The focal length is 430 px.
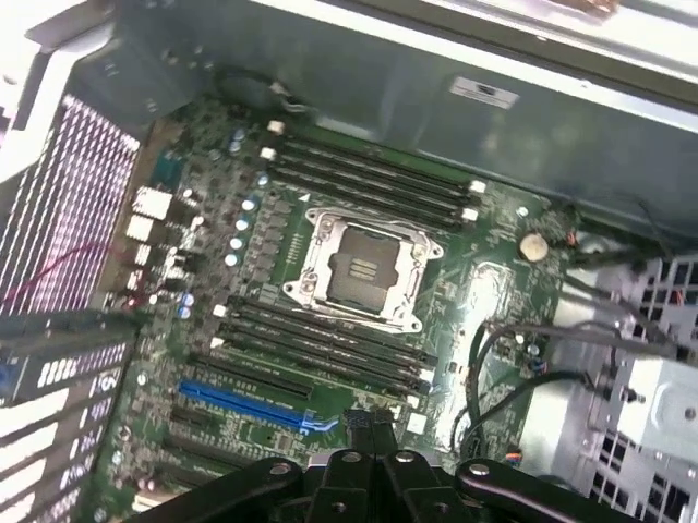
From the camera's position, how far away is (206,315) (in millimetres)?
309

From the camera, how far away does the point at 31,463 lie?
0.23 meters

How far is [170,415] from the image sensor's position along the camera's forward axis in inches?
11.92

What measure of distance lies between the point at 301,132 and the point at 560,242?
0.20 meters

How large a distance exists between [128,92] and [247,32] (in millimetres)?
75

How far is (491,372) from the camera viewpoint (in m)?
0.31

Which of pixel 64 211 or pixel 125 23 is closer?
pixel 125 23

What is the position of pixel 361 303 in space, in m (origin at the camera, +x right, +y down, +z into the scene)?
(0.010, 0.026, 0.307)

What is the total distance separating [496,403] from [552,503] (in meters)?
0.23

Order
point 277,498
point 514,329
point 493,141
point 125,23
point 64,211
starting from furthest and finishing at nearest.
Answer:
point 514,329
point 493,141
point 64,211
point 125,23
point 277,498

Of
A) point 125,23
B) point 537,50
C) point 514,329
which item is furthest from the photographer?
point 514,329

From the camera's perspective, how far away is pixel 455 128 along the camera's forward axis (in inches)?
9.85

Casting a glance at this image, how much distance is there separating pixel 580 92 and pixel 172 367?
29.5 centimetres

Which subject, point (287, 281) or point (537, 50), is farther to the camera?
point (287, 281)

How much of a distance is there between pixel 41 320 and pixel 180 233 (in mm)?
106

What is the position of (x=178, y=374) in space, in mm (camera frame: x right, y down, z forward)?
(-122, 77, 307)

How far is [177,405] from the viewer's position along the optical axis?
30.5cm

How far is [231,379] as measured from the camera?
306 mm

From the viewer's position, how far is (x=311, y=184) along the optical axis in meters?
0.31

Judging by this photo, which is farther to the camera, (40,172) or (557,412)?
(557,412)

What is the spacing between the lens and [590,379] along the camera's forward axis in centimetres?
31.5

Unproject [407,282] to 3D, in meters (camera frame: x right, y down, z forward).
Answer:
(0.042, 0.012, 0.308)

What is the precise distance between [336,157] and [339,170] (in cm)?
1.0
